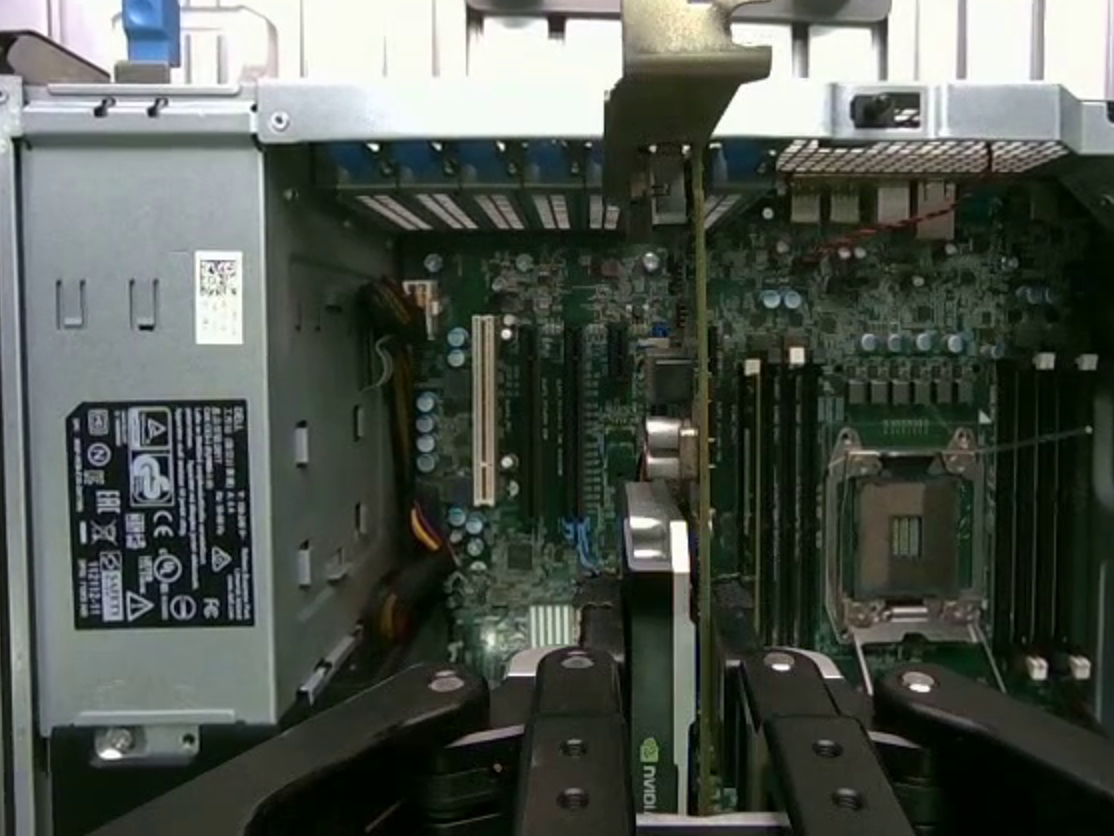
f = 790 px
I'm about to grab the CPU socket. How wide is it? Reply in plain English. The breadth of the CPU socket is about 7.7 centimetres.
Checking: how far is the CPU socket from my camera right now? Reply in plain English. The depth of the CPU socket is 36.9 centimetres.
